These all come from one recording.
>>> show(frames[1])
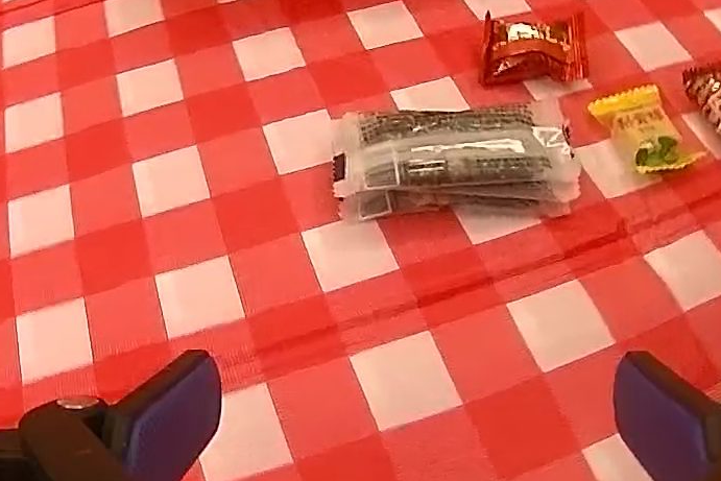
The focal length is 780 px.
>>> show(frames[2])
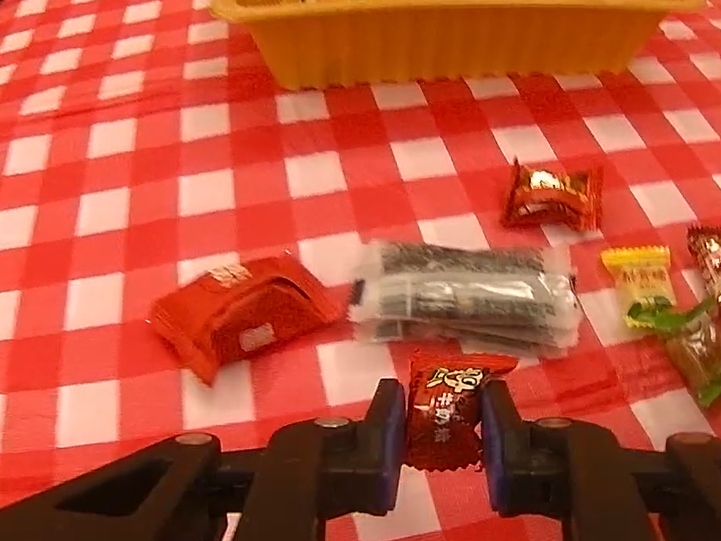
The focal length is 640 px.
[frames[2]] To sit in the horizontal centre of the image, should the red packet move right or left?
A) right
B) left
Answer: A
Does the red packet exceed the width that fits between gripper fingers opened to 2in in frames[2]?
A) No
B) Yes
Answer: A
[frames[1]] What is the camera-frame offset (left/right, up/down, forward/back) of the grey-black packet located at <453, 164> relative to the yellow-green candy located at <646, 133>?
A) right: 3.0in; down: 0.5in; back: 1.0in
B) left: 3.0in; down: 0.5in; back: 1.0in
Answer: B
